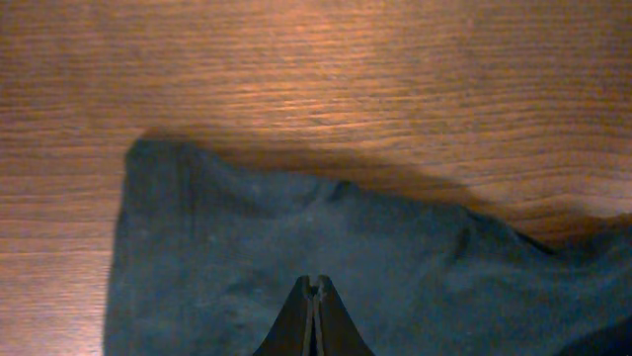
In camera coordinates, the spot at (330,311) has a depth of 7.0 centimetres.
The spot at (234,118) appears at a camera distance of 12.7 centimetres.
From the viewpoint of this photo, the spot at (48,125) is 12.8 centimetres away.
Measured point to point, the spot at (330,311) and the spot at (234,118) are 8.6 centimetres apart.
The spot at (409,257) sits 12.9 centimetres from the camera.
